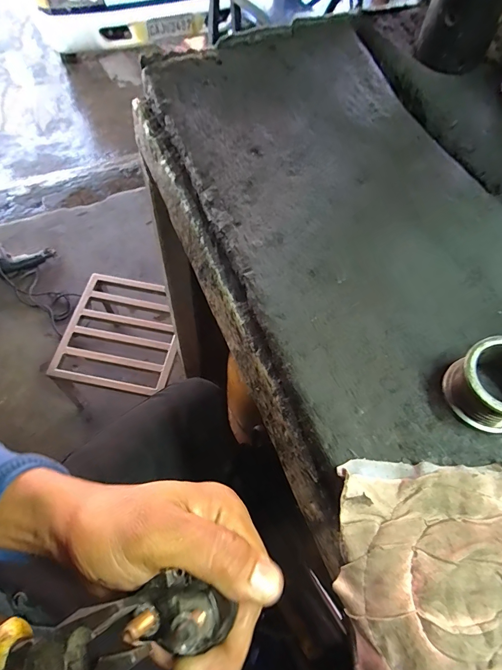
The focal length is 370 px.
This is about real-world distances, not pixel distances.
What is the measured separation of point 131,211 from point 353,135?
1.38 meters

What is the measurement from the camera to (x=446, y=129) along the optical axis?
18.38 inches

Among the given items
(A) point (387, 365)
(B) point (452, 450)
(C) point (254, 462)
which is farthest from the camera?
(C) point (254, 462)

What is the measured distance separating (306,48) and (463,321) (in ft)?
1.34

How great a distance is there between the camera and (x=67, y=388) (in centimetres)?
99.9

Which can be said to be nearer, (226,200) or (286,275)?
(286,275)

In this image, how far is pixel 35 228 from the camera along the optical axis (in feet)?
5.13

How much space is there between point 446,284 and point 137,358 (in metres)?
0.82

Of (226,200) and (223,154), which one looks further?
(223,154)

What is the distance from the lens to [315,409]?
0.27 meters

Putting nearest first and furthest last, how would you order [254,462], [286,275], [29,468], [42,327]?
[29,468] → [286,275] → [254,462] → [42,327]

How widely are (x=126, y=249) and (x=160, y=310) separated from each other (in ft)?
1.97

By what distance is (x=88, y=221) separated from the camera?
1.62 m

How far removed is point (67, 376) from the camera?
0.96 m

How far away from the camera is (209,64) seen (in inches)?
19.86

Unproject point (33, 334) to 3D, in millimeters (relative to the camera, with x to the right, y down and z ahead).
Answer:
(-760, 18, 1327)

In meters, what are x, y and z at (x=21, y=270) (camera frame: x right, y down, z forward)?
(-0.831, -0.208, 1.417)

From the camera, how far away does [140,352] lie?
3.317 ft

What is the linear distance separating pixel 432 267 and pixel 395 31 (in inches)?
14.50

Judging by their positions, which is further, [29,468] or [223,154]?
[223,154]

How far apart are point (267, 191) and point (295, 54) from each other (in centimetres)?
23.0

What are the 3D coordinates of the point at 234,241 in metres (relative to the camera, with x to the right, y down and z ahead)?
(-0.015, -0.079, 0.366)

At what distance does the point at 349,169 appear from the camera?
426 millimetres
